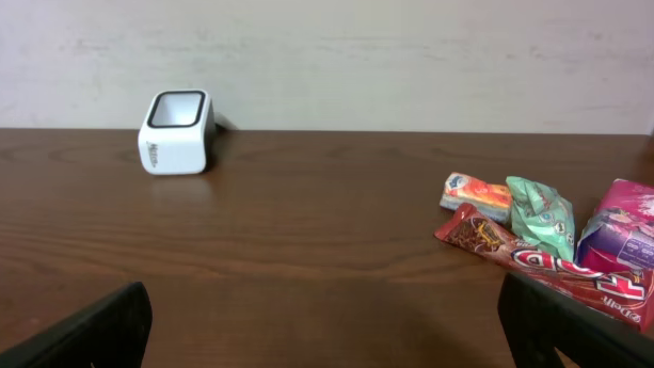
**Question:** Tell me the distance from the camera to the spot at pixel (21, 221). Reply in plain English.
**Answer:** Maybe 0.389 meters.

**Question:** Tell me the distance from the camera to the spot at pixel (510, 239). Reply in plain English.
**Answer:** Maybe 0.330 meters.

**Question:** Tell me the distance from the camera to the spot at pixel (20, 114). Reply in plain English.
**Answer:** Maybe 0.602 meters.

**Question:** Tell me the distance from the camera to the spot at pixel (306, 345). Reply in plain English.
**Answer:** Maybe 0.265 meters.

